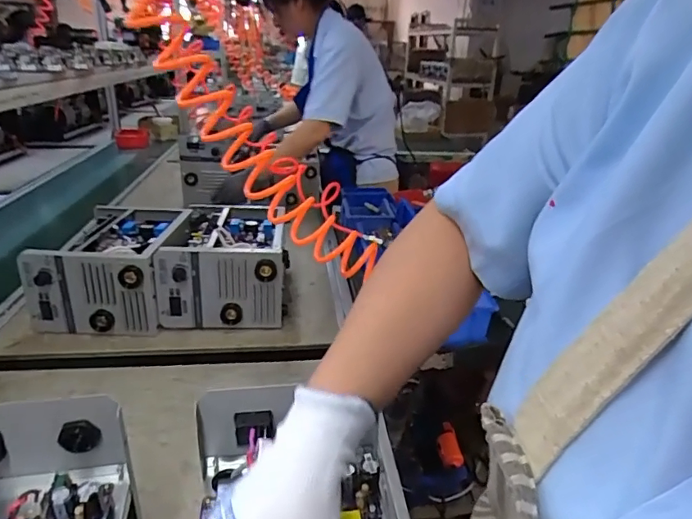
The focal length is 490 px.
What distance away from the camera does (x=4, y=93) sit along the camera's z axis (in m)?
0.96

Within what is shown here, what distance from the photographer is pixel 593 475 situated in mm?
184

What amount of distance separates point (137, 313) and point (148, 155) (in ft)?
5.32

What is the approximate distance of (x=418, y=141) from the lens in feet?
8.31

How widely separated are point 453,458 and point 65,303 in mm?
791

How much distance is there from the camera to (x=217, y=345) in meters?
0.85

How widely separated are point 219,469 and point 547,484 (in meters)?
0.32

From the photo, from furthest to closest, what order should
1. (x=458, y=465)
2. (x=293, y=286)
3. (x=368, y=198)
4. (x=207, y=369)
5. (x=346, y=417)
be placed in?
(x=368, y=198), (x=293, y=286), (x=458, y=465), (x=207, y=369), (x=346, y=417)

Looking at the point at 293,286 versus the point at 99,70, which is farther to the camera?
the point at 99,70

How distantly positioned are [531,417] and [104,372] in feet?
2.42

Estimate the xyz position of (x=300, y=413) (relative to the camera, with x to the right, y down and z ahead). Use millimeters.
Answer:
(-27, 92, 295)

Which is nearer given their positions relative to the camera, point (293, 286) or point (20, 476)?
point (20, 476)

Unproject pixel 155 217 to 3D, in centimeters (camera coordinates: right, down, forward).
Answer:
(-40.9, -9.0, 105.7)

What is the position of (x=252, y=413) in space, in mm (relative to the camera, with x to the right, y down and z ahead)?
(-78, 129, 413)

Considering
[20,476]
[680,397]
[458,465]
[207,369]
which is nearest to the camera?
[680,397]

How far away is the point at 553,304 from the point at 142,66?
2.05 m

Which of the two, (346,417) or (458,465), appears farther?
(458,465)

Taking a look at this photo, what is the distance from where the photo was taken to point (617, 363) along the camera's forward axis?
0.19 m

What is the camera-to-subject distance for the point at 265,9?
156.5 cm

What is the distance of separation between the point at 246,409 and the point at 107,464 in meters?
0.13

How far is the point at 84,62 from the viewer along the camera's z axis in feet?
4.34

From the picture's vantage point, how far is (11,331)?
34.45 inches

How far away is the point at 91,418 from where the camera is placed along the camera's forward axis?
39.5cm
